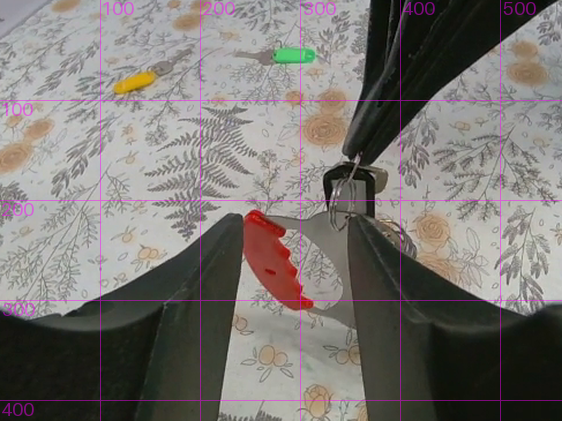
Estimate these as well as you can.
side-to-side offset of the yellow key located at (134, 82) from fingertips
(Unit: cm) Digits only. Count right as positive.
-18.2
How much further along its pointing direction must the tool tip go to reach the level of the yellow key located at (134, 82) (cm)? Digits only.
30.6
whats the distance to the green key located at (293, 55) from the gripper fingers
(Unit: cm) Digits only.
37.9
